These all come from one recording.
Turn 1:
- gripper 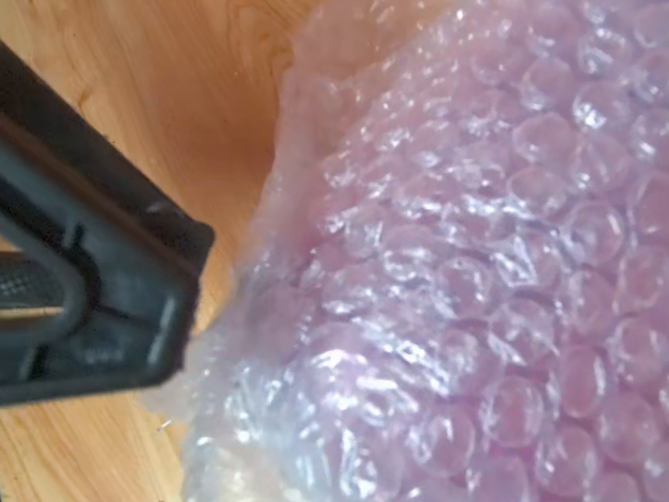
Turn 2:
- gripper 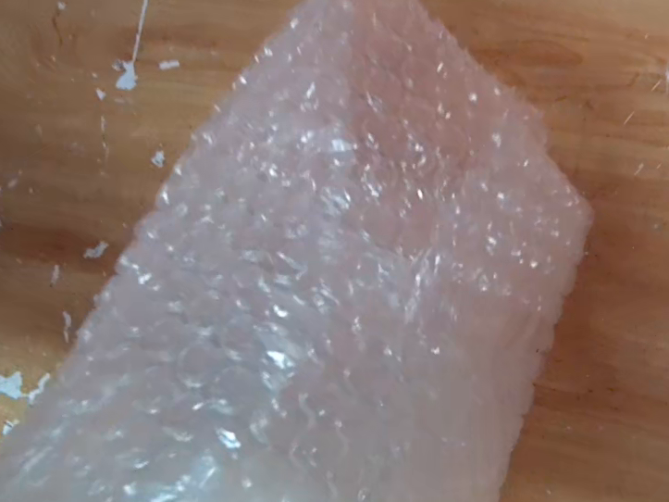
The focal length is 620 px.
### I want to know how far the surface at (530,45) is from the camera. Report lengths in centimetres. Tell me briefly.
24.7 cm or so.

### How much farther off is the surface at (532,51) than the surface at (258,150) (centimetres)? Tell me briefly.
The surface at (532,51) is 8.7 cm farther back.

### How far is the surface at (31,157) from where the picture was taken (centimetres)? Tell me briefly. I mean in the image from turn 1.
About 8.4 cm.

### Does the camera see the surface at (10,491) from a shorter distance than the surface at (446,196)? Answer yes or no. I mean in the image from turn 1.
No.

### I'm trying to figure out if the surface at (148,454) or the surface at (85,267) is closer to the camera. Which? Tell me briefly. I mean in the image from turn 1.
Should be the surface at (85,267).

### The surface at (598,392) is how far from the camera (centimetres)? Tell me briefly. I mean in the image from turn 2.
Close to 20.2 cm.

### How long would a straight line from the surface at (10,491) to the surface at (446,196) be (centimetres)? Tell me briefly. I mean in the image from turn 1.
Close to 21.0 cm.

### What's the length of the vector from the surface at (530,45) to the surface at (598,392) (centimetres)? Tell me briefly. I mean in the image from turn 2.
Looks like 13.2 cm.

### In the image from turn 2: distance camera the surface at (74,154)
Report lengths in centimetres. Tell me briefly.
Roughly 30.1 cm.

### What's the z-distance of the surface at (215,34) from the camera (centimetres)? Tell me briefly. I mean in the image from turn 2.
Approximately 29.7 cm.

